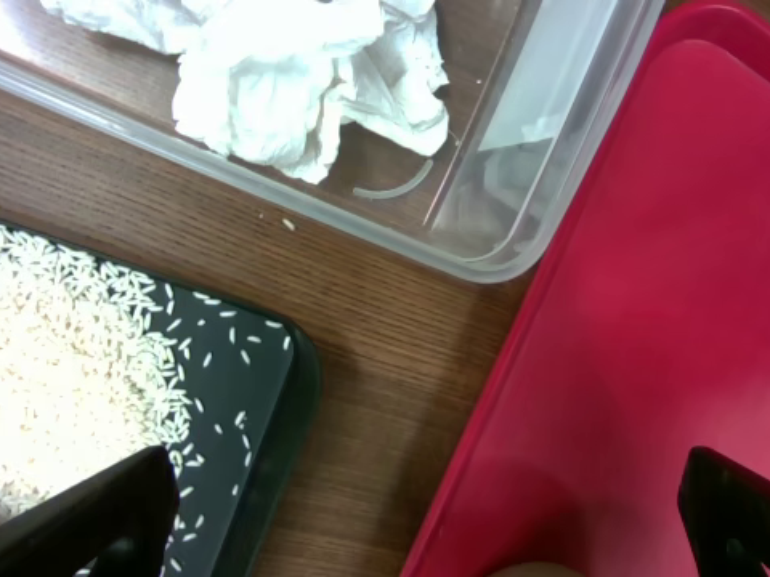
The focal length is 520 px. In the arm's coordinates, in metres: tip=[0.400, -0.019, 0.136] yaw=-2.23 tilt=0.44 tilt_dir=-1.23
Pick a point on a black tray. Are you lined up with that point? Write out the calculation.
Black tray: at (279, 419)
Going straight down, the gripper lands at: (350, 334)
Error right in the picture ≈ -0.031 m
Error up in the picture ≈ -0.037 m
Picture right, in the arm's axes = (cos(yaw), sin(yaw)) = (cos(-2.23), sin(-2.23)) = (-0.612, -0.790)
Picture up, in the arm's axes = (-sin(yaw), cos(yaw)) = (0.790, -0.612)
Move = error right · picture right + error up · picture up = -0.031 · (-0.612, -0.790) + (-0.037) · (0.790, -0.612) = (-0.010, 0.047) m
Target = tip + move = (0.400, -0.019) + (-0.010, 0.047) = (0.390, 0.028) m
Length of the move = √((-0.010)² + 0.047²) = 0.048 m
Lined up (within 0.02 m)? 0.048 ≥ 0.02, so no
